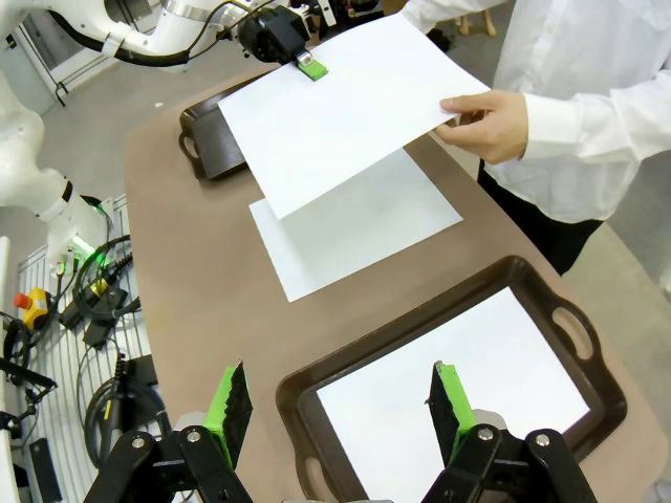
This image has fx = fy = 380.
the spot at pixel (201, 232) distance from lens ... 63.6 cm
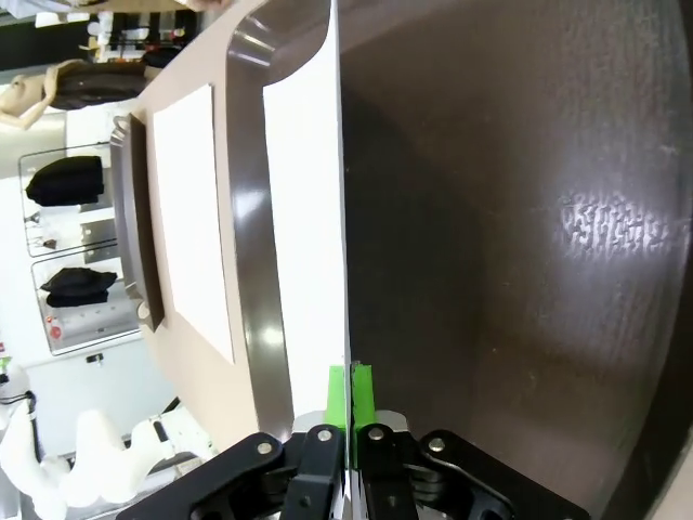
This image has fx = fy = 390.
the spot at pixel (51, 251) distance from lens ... 334.2 cm
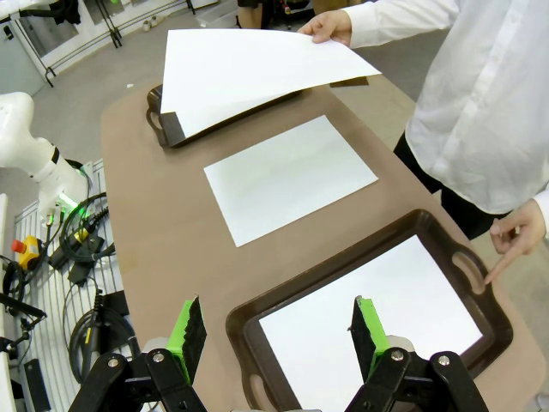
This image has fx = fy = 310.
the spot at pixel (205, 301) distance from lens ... 50.0 cm
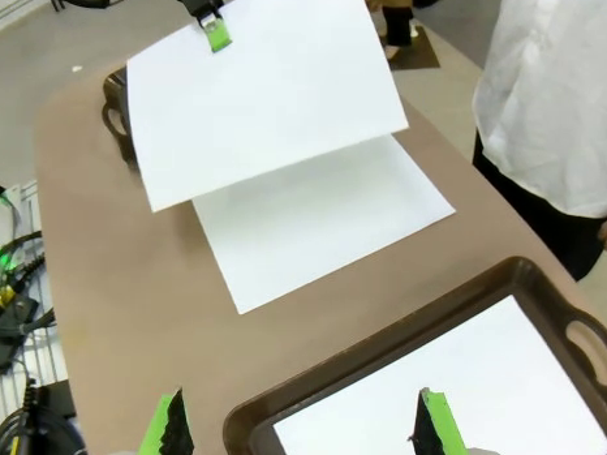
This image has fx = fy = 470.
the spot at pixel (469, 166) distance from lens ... 61.4 cm
